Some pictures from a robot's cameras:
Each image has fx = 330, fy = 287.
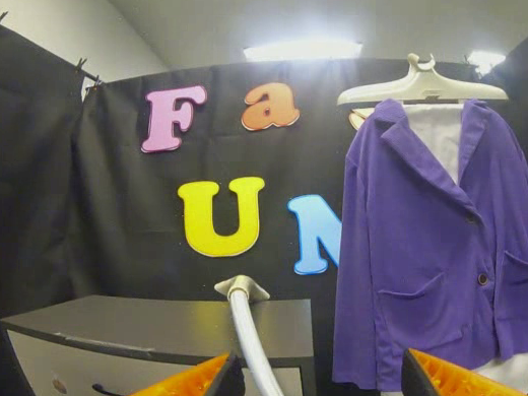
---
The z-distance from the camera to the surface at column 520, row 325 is 16.2in.
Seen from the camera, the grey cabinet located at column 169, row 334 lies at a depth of 17.3in.
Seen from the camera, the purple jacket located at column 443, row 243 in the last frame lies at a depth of 19.8in.
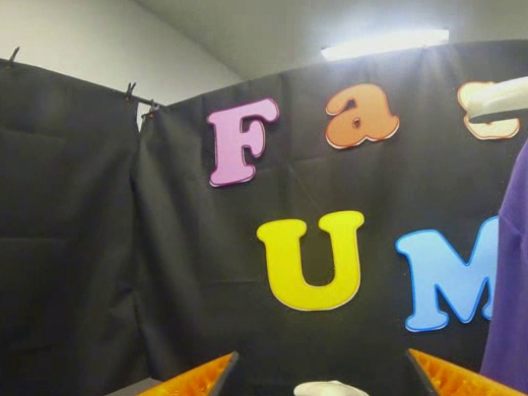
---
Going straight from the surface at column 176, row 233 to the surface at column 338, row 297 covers 22.4in.
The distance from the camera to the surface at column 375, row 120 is 38.3in.
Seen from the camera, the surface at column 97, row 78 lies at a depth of 60.5in.
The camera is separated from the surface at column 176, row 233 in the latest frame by 42.5in.
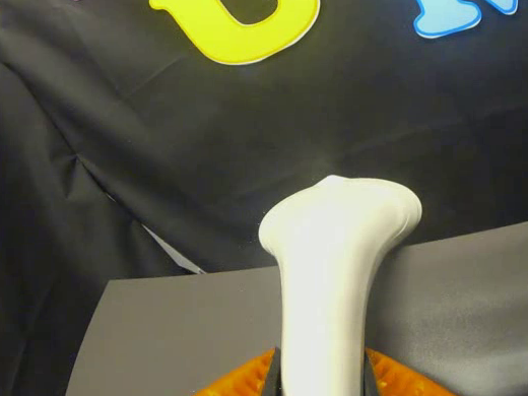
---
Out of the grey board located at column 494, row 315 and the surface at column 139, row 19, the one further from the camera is the surface at column 139, row 19.
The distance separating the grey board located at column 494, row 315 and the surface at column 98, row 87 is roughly 33.1in.
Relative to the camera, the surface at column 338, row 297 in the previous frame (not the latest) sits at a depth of 33.5in.
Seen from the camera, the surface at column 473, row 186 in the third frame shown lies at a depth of 23.1in.
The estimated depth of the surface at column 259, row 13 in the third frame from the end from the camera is 99.9in.
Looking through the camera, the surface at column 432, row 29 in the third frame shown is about 17.1in away.
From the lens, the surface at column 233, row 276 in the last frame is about 12.0in away.
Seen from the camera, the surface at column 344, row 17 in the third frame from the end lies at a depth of 101.3in.
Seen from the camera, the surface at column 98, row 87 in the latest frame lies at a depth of 26.8in.
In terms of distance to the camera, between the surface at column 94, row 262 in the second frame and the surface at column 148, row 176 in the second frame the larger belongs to the surface at column 148, row 176 in the second frame.
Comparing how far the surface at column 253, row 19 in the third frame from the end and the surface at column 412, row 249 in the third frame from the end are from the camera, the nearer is the surface at column 412, row 249 in the third frame from the end.
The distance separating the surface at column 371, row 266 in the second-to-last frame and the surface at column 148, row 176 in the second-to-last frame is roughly 33.5in.
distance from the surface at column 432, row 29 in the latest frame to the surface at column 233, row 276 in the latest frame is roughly 20.7in
